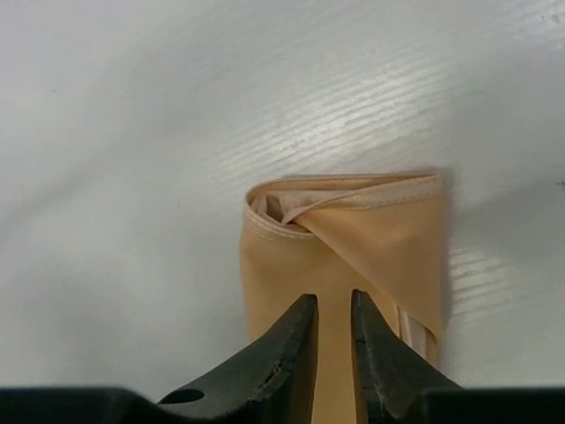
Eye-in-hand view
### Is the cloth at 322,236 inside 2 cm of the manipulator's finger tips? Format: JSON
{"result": false}

